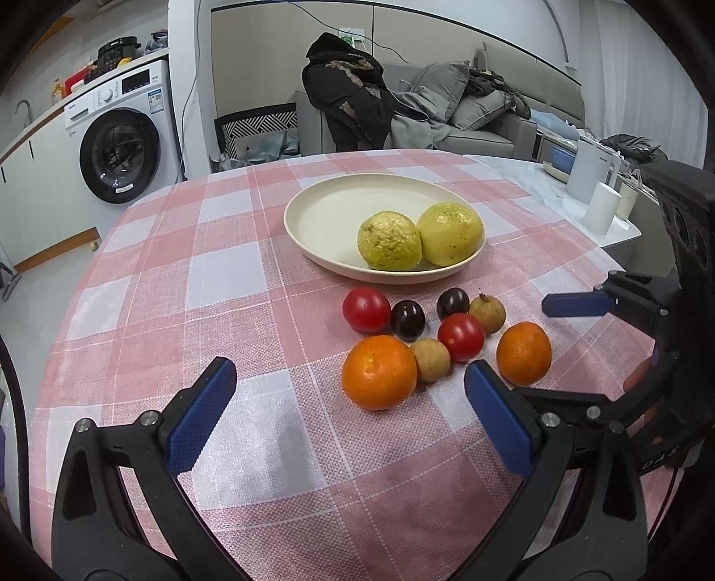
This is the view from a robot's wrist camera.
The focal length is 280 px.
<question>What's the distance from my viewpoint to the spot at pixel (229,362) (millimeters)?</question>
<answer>102</answer>
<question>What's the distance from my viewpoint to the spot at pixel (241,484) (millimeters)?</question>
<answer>101</answer>
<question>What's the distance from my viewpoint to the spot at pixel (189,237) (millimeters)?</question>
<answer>263</answer>
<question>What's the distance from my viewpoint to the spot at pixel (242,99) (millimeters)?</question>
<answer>1401</answer>
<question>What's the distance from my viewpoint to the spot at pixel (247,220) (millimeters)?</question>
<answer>289</answer>
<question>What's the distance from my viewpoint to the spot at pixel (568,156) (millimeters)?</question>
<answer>760</answer>
